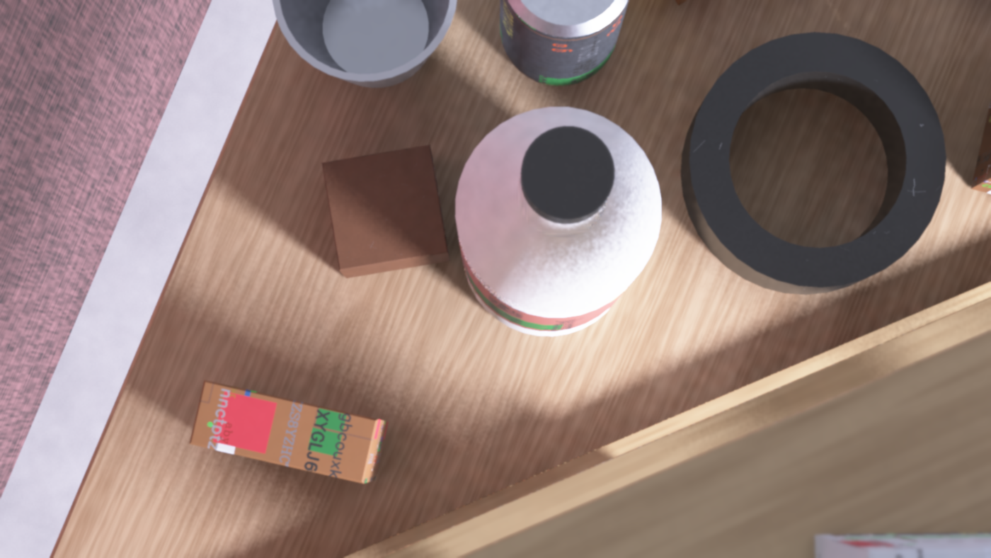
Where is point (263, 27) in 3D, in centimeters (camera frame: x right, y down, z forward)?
(-19.7, -21.4, 198.5)

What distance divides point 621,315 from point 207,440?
0.205 metres

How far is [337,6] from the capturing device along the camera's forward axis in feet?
3.444

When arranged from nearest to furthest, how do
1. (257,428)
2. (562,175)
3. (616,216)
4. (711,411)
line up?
(562,175), (616,216), (257,428), (711,411)

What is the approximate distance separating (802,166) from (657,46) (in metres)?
0.084

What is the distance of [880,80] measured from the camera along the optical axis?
3.290 feet

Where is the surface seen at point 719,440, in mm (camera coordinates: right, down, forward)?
(73, 52, 759)

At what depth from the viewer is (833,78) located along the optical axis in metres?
1.016

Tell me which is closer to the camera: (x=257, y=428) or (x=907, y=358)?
(x=907, y=358)

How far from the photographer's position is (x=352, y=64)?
104.8 cm

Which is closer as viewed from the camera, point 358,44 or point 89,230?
point 358,44

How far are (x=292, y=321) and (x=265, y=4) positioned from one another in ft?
3.219

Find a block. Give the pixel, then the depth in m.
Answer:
(386, 212), 1.000 m

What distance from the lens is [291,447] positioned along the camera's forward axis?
946mm

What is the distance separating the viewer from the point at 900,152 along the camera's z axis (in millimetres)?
1013

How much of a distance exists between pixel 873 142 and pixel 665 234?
10.2 centimetres

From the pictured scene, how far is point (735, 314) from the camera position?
1.044 metres

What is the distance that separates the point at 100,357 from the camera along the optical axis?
1.965m
